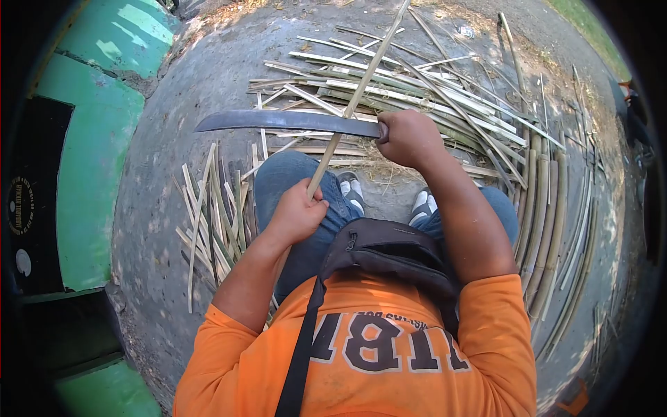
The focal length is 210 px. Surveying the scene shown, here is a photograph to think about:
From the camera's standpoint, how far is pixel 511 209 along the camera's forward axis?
0.301 m

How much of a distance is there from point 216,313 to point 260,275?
0.327 feet

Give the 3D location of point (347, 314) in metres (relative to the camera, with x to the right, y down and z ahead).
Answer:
(0.018, 0.136, 0.263)

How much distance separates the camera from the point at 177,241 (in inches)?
32.76

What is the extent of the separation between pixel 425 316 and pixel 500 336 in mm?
130

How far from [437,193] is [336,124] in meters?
0.182

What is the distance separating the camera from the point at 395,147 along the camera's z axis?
0.997 feet

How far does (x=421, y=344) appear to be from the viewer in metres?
0.209

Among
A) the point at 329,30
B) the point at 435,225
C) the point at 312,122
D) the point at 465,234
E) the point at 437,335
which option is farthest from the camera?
the point at 329,30

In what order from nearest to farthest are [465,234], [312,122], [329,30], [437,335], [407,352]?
[407,352] < [437,335] < [465,234] < [312,122] < [329,30]

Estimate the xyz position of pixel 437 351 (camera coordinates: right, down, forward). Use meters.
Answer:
(0.121, 0.164, 0.192)

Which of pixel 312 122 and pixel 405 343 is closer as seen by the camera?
pixel 405 343

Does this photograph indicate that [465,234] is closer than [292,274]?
Yes

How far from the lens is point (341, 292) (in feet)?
1.032

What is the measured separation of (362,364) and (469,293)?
0.624ft

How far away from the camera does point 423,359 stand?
186 millimetres

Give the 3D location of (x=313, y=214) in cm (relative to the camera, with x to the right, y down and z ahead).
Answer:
(-3.4, 0.3, 33.2)

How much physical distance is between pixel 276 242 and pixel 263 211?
11.0 cm

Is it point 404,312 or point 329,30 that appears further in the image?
point 329,30

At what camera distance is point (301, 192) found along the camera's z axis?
335 mm

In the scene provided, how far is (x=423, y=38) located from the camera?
766 millimetres

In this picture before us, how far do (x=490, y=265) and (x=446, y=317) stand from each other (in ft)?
0.417

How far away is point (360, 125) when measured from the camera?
0.310 metres
